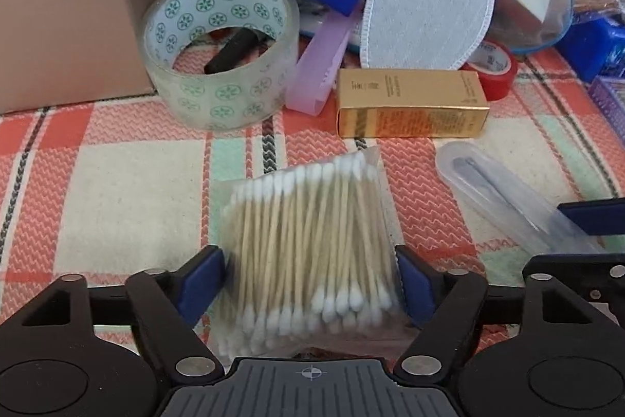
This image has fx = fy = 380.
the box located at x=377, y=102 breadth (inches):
1.4
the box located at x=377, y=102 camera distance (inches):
7.5
